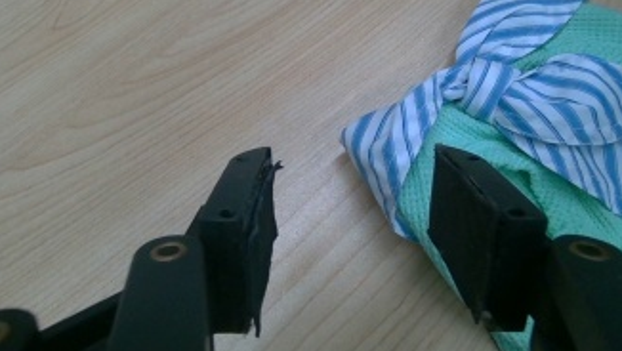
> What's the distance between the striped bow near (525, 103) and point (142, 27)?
181 mm
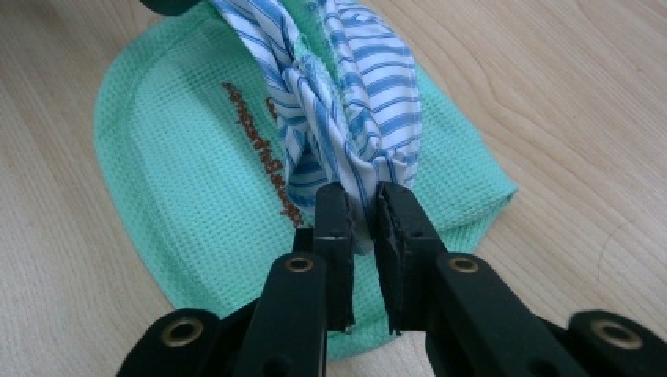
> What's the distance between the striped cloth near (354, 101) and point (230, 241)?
80 mm
